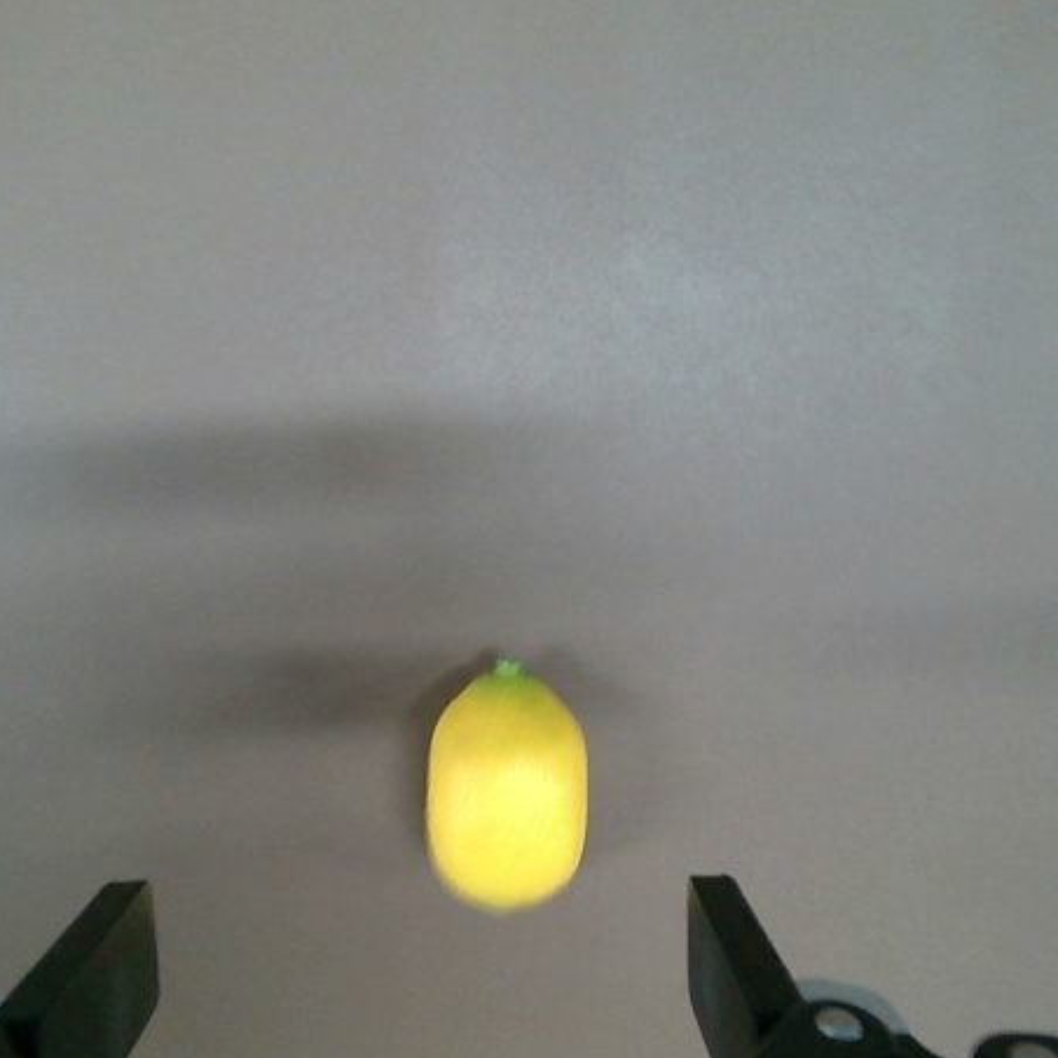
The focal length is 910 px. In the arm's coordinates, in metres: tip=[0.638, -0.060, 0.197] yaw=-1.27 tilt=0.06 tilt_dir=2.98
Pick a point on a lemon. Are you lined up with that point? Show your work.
Lemon: at (504, 789)
Spot straight below the gripper: (465, 625)
Offset right in the image ≈ 0.015 m
Offset up in the image ≈ -0.044 m
Image right, in the arm's axes = (cos(yaw), sin(yaw)) = (cos(-1.27), sin(-1.27)) = (0.296, -0.955)
Image up, in the arm's axes = (-sin(yaw), cos(yaw)) = (0.955, 0.296)
Move = offset right × image right + offset up × image up = 0.015 × (0.296, -0.955) + (-0.044) × (0.955, 0.296) = (-0.038, -0.027) m
Target = tip + move = (0.638, -0.060) + (-0.038, -0.027) = (0.600, -0.087) m
Distance to move = √((-0.038)² + (-0.027)²) = 0.047 m
Lined up (within 0.02 m)? 0.047 ≥ 0.02, so no
